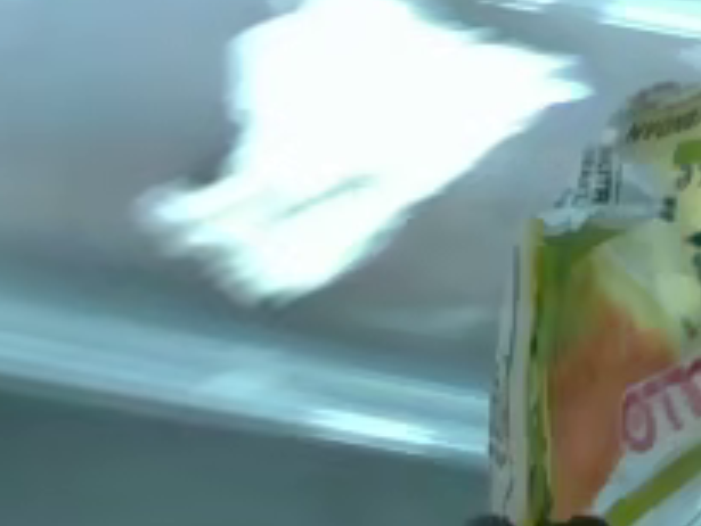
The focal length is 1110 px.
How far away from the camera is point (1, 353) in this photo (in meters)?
0.38

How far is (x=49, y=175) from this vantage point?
1.232ft

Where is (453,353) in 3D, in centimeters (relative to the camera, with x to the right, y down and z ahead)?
(3.3, 2.8, 34.8)

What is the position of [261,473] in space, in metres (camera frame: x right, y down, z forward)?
(-0.026, 0.066, 0.367)

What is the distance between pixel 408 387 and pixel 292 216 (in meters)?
0.06

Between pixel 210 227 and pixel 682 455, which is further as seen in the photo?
pixel 210 227

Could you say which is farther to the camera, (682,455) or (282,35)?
(282,35)

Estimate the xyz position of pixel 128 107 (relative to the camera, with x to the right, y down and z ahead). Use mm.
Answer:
(-70, -51, 372)

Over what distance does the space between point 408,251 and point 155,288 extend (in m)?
0.08

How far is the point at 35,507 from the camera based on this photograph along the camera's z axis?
38.2cm

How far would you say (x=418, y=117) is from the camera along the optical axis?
34.2 cm

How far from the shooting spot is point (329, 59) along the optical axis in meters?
0.35

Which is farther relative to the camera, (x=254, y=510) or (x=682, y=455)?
(x=254, y=510)

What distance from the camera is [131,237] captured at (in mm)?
369

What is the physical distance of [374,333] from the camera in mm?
351

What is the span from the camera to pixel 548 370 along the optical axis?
0.334 feet

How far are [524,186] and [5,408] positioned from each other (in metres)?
0.18

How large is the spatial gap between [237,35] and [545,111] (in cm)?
10.3

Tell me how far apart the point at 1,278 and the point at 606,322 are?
0.976ft

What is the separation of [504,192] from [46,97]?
0.15 m

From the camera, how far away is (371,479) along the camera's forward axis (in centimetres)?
36.0
